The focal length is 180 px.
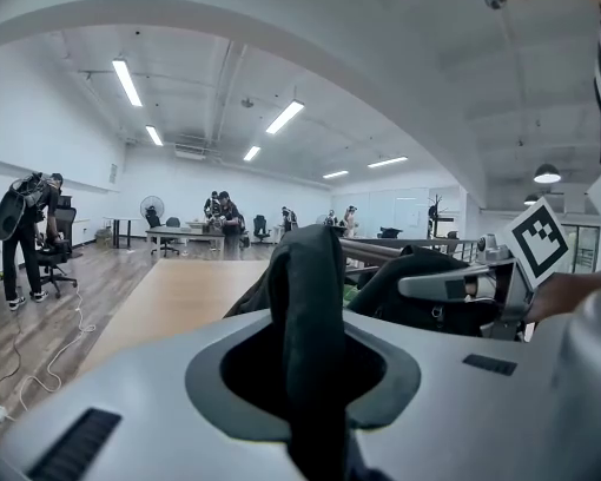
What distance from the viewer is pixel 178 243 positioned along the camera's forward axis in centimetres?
493.8

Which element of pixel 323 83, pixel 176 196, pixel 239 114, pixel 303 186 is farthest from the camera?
pixel 303 186

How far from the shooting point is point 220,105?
3.199 m

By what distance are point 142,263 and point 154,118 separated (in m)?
3.654

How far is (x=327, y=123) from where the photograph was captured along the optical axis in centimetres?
399.9

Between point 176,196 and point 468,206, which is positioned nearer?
point 468,206

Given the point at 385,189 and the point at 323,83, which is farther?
the point at 385,189

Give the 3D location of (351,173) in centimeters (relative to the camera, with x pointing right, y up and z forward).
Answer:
(188.7, 242.9, 605.9)

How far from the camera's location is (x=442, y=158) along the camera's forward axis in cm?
201.1

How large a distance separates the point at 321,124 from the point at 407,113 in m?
3.257

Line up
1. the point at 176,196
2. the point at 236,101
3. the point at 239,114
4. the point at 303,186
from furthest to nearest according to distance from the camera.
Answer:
the point at 303,186
the point at 176,196
the point at 239,114
the point at 236,101

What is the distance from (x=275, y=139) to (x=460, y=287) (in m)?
6.059

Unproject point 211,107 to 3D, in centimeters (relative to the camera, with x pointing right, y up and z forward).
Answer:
(-201.9, 289.6, 307.6)

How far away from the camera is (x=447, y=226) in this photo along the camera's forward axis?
465.4cm

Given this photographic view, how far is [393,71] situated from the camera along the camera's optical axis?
3.439 feet

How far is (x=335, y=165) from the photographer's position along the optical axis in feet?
20.771

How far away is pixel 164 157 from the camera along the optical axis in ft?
14.618

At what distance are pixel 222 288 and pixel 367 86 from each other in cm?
168.9

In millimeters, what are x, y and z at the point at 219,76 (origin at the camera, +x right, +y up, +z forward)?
(-1410, 2744, 2123)

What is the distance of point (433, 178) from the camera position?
14.618 ft

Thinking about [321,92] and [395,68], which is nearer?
[395,68]

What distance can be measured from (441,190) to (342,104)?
3897 millimetres

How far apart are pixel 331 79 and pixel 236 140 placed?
5328 mm
